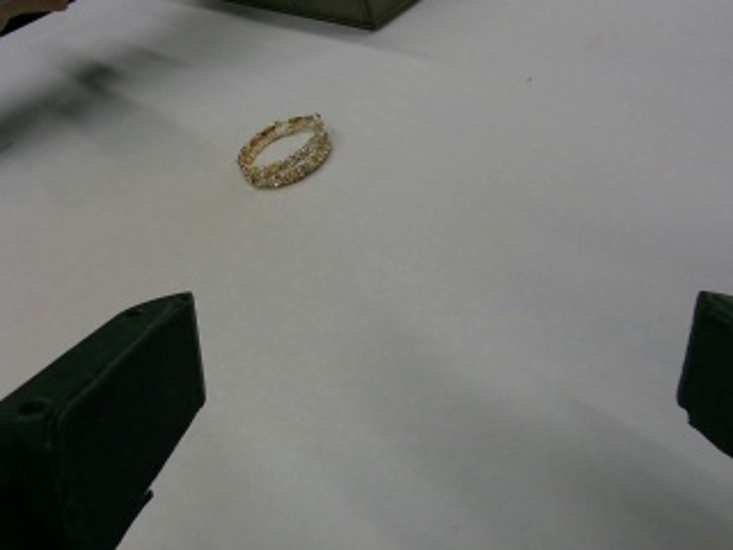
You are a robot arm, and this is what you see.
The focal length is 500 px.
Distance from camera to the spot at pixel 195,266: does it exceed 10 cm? yes
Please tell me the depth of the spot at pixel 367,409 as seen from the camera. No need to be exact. The spot at pixel 367,409 lies at roughly 14 cm from the camera.
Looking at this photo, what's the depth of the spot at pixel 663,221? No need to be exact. The depth at the spot at pixel 663,221 is 16 cm.
